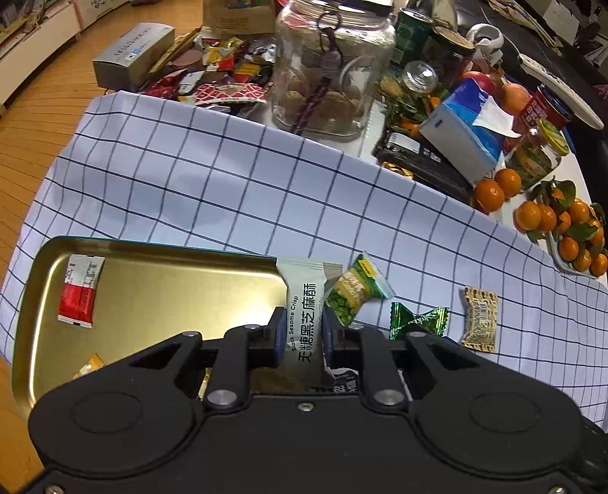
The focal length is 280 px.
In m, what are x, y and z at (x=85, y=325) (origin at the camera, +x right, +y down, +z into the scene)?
(-0.224, 0.079, 0.214)

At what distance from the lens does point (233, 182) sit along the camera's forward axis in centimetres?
27.7

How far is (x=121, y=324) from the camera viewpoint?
225 millimetres

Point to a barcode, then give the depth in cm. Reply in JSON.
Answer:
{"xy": [482, 316], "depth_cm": 25.4}

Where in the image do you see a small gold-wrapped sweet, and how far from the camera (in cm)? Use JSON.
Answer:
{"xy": [90, 364], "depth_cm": 20.0}

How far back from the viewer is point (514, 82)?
0.560 m

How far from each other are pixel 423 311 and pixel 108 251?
1.100 ft

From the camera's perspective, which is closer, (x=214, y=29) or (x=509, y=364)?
(x=509, y=364)

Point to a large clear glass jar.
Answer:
[362,56]

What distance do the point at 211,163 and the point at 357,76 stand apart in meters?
0.169

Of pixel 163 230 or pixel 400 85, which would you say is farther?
pixel 400 85

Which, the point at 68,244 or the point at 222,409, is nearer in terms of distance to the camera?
the point at 222,409

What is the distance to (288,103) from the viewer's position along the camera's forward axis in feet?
0.964

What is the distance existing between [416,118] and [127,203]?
360 millimetres

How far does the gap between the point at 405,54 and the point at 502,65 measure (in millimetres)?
516

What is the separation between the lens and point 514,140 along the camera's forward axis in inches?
13.88

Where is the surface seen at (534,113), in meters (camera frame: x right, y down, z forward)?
(0.356, -0.210, 0.299)

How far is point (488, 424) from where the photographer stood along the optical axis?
0.142 ft

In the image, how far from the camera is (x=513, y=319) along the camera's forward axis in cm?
27.8

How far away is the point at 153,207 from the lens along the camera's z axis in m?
0.266
